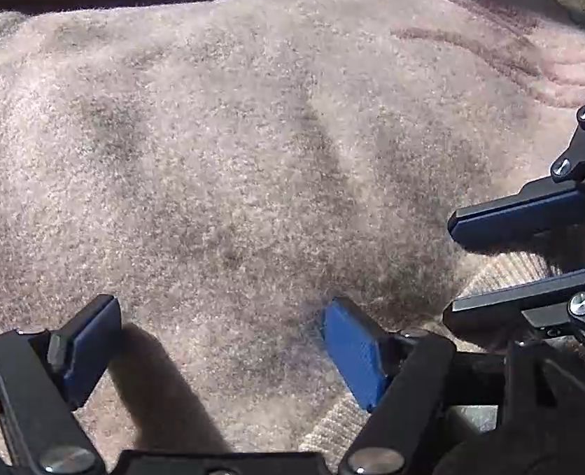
Query: Pick the nearer of the spot at pixel (340, 113) and the spot at pixel (217, 45). Use a full sentence.
Result: Looking at the spot at pixel (340, 113) and the spot at pixel (217, 45), what sits nearer the lens is the spot at pixel (340, 113).
Query: Give me the range from the camera to the sweater at (152, 157). Use a full sentence.
Result: Measured from the camera, the sweater at (152, 157) is 18.6 centimetres away.
